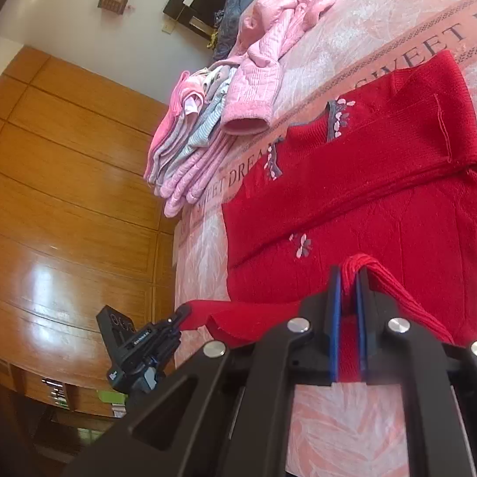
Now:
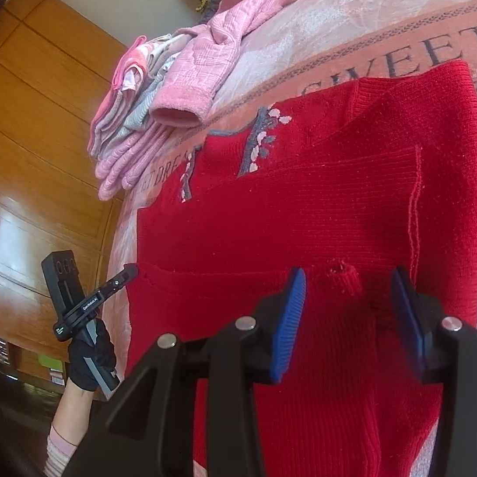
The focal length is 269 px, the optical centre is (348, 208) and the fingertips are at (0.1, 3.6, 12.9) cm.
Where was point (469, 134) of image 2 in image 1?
[458, 85]
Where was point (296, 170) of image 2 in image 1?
[372, 123]
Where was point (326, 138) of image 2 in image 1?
[384, 105]
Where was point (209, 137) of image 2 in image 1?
[291, 128]
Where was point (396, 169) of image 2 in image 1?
[427, 106]
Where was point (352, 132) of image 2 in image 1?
[399, 97]
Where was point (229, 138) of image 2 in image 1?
[309, 124]
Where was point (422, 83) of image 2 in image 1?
[430, 65]
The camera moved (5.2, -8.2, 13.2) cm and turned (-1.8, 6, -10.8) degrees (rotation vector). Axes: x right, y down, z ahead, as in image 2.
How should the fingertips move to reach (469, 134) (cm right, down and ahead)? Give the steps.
In image 1: (458, 85)
Lens distortion: too large to triangulate
Estimated depth ≈ 12.0 cm
Right of the camera ≈ 6.0 cm
Down from the camera ≈ -3.7 cm
Offset = (right, down, depth) − fingertips = (6.0, -3.7, 12.0) − (0.1, 3.6, 12.9) = (5.9, -7.3, -0.9) cm
Between the fingers? no
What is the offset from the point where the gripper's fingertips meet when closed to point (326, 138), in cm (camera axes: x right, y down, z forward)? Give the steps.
In image 1: (384, 105)
Lens distortion: too large to triangulate
Estimated depth ≈ 18.0 cm
Right of the camera = (x − centre x) × depth / focal length = (326 − 348) × 18.0 / 269 = -1.5 cm
Down from the camera = (y − centre y) × depth / focal length = (138 − 208) × 18.0 / 269 = -4.7 cm
Offset = (right, down, depth) − fingertips = (-1.5, -4.7, 18.0) − (0.1, 3.6, 12.9) = (-1.6, -8.3, 5.1) cm
Between the fingers? no
